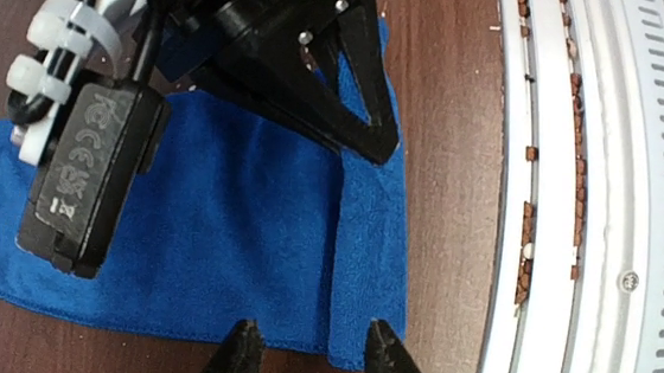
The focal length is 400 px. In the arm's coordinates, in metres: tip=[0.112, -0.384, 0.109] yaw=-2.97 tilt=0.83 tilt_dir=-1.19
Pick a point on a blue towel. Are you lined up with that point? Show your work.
Blue towel: pixel (250, 222)
Where the gripper would land if it went straight down: (345, 319)
Gap right in the image ≈ -0.051 m
Gap up in the image ≈ 0.046 m
Image right, in the arm's axes = (cos(yaw), sin(yaw)) = (cos(-2.97), sin(-2.97)) = (-0.985, -0.171)
Image up, in the arm's axes = (-sin(yaw), cos(yaw)) = (0.171, -0.985)
Move = gap right × image right + gap up × image up = -0.051 × (-0.985, -0.171) + 0.046 × (0.171, -0.985) = (0.058, -0.037) m
Goal = tip + move = (0.112, -0.384) + (0.058, -0.037) = (0.170, -0.421) m
Length of the move = √(0.058² + (-0.037)²) = 0.069 m
Lined up (within 0.02 m)? 0.069 ≥ 0.02, so no
